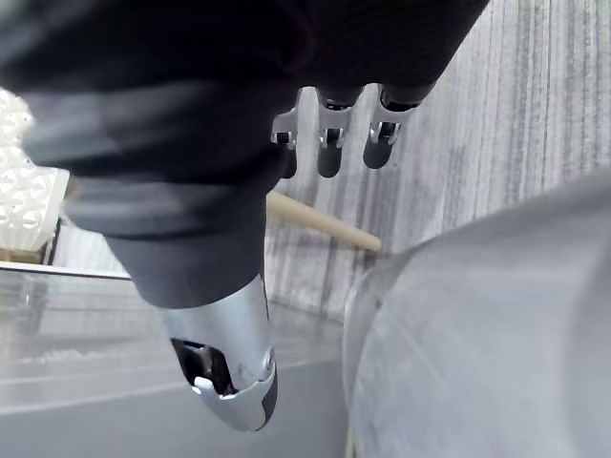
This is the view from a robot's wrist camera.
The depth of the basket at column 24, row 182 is 20.8 cm.
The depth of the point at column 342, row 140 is 17.3 cm.
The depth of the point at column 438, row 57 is 7.2 cm.
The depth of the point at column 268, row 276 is 70.3 cm.
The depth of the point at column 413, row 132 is 49.3 cm.
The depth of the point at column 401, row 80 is 7.9 cm.
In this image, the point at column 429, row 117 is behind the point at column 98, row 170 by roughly 43.0 cm.
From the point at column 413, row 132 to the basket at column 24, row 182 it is 51.1 cm.
